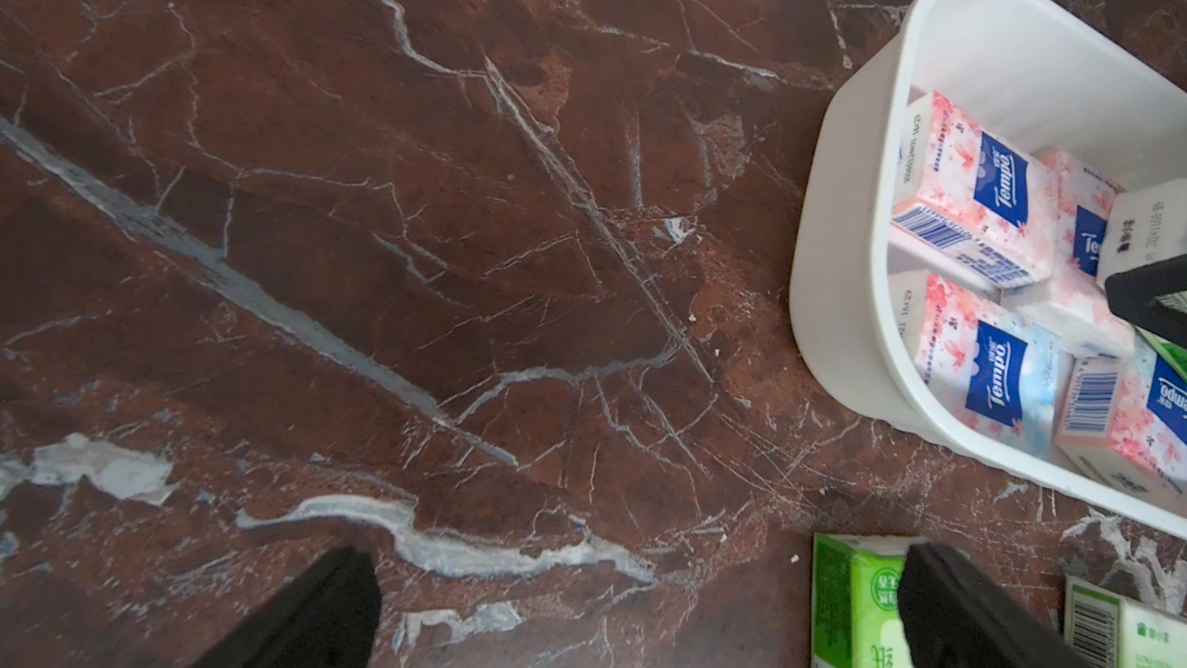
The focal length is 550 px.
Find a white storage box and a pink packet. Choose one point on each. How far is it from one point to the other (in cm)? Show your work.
White storage box: at (988, 45), depth ≈ 23.0 cm
Pink packet: at (1064, 302), depth ≈ 23.3 cm
Difference across the image ≈ 10.6 cm
Depth difference = 23.3 - 23.0 = 0.3 cm
Distance = √(difference across the image² + depth difference²) = √(10.6² + 0.3²) = 10.6 cm
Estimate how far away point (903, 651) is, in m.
0.182
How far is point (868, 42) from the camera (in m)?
0.267
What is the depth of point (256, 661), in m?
0.068
